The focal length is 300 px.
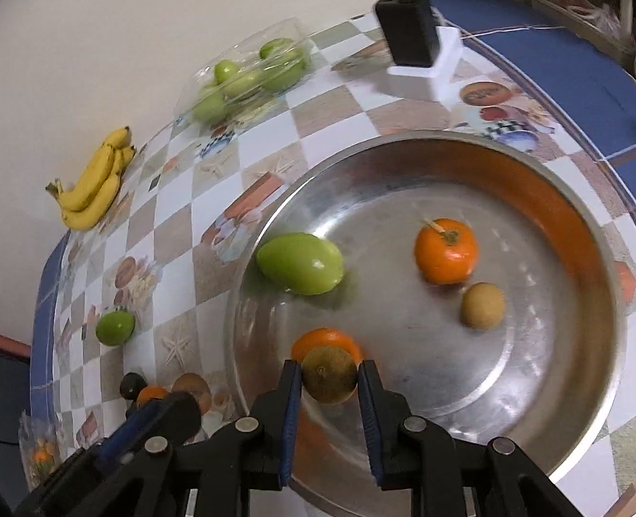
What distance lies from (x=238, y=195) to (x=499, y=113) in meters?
0.249

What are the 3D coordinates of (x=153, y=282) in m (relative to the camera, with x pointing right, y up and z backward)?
(-0.177, -0.022, -0.285)

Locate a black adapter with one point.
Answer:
(407,26)

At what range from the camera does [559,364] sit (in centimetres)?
11.7

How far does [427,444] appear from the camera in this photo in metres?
0.063

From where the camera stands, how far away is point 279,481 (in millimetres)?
59

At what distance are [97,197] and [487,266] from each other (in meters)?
0.569

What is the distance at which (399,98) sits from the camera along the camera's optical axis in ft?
0.804

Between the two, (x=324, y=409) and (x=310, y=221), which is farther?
(x=310, y=221)

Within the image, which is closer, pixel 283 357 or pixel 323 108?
pixel 283 357

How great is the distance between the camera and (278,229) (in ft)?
0.661

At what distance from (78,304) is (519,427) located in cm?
57.2

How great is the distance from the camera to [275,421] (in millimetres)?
78

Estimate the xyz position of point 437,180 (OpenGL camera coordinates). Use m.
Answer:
(0.081, 0.055, -0.187)

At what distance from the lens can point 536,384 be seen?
4.73 inches

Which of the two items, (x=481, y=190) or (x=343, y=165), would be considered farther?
(x=343, y=165)

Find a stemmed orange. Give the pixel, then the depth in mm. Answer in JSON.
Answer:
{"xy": [446, 249], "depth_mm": 143}

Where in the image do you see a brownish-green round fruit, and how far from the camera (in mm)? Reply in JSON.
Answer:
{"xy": [330, 375], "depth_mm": 117}

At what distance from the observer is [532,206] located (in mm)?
146

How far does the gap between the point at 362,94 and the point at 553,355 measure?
0.276 meters

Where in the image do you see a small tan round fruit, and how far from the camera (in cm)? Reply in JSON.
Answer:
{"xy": [483, 305], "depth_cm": 13.3}

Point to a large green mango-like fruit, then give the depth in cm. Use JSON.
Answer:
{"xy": [301, 262], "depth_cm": 17.3}
